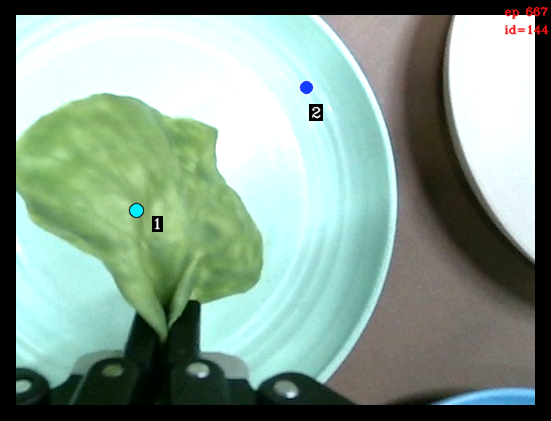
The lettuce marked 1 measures 4.5 centimetres across.
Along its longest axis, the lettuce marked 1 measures 6.4 centimetres.
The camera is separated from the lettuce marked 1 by 13.4 centimetres.
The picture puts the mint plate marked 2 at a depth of 23.4 centimetres.
